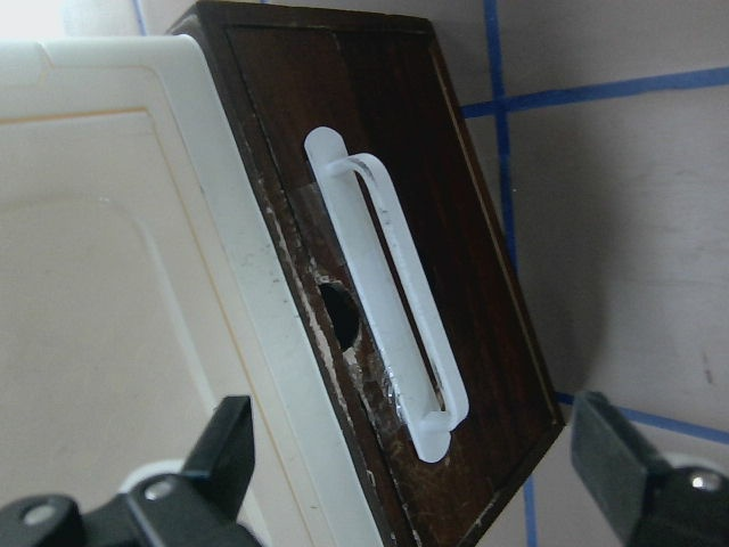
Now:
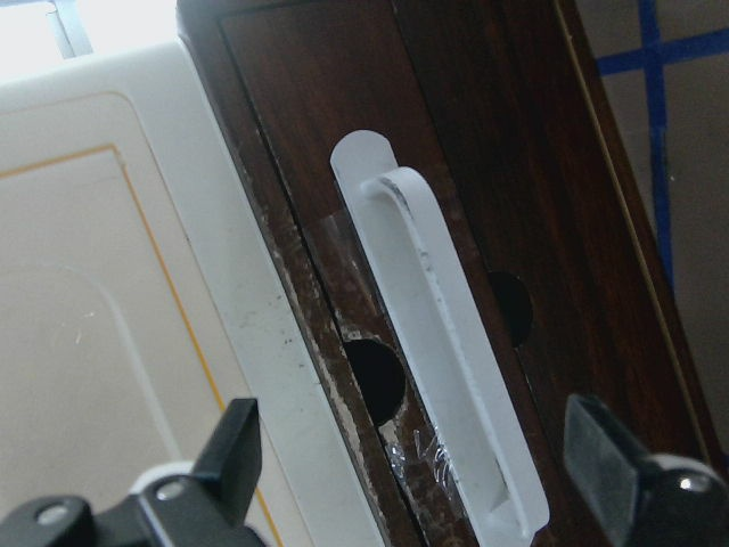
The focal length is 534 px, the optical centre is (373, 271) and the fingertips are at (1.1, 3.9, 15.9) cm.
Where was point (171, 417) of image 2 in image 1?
[192, 332]
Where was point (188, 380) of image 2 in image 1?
[204, 303]
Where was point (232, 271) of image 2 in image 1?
[235, 221]
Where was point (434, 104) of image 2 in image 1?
[367, 118]
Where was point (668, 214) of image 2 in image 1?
[511, 216]
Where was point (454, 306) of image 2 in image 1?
[405, 249]
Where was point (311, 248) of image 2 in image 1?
[294, 209]
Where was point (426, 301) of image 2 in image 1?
[374, 255]
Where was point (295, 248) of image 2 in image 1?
[283, 207]
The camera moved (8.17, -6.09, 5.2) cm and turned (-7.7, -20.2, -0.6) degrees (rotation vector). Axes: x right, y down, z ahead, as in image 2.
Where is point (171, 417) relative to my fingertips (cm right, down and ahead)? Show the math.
Match in image 1: (192, 332)
Lens distortion: small
Corrected for the turn = (192, 332) rotated by (7.7, 20.2, 0.6) degrees = (387, 257)
Shift in x = 387 - 171 = 216 px
Pixels from centre = 387 - 373 = 14 px
Depth = (focal length * move right - pixels from centre * move ahead) / shift = (534 * 8.17 - 14 * 5.2) / 216 = (4362.78 - 72.8) / 216 = 4289.98 / 216 = 19.9 cm
Right of the camera = (x - centre x) * depth / focal length = (171 - 373) * 19.9 / 534 = -7.5 cm
Down from the camera = (y - centre y) * depth / focal length = (417 - 271) * 19.9 / 534 = 5.4 cm
From the fingertips = (right, down, depth) - fingertips = (-7.5, 5.4, 19.9) - (1.1, 3.9, 15.9) = (-8.6, 1.5, 4.0) cm
Between the fingers? no
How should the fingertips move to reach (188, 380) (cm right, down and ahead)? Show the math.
Match in image 1: (204, 303)
Lens distortion: small
Corrected for the turn = (204, 303) rotated by (7.7, 20.2, 0.6) degrees = (398, 230)
Shift in x = 398 - 188 = 210 px
Pixels from centre = 398 - 373 = 25 px
Depth = (focal length * move right - pixels from centre * move ahead) / shift = (534 * 8.17 - 25 * 5.2) / 210 = (4362.78 - 130) / 210 = 4232.78 / 210 = 20.2 cm
Right of the camera = (x - centre x) * depth / focal length = (188 - 373) * 20.2 / 534 = -7.0 cm
Down from the camera = (y - centre y) * depth / focal length = (380 - 271) * 20.2 / 534 = 4.1 cm
From the fingertips = (right, down, depth) - fingertips = (-7.0, 4.1, 20.2) - (1.1, 3.9, 15.9) = (-8.1, 0.2, 4.3) cm
Between the fingers? no
